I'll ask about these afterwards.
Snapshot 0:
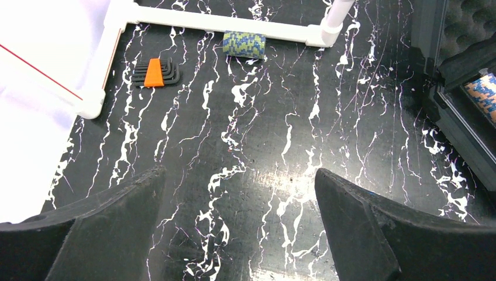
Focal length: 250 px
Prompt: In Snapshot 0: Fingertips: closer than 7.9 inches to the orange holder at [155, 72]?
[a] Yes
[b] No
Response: b

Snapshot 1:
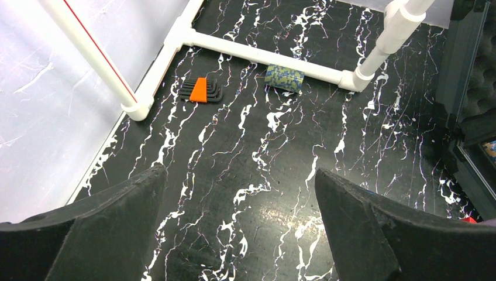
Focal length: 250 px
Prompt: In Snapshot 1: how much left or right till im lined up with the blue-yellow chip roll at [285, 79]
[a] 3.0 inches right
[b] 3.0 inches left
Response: a

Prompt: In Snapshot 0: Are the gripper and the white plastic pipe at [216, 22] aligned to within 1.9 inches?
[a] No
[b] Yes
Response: a

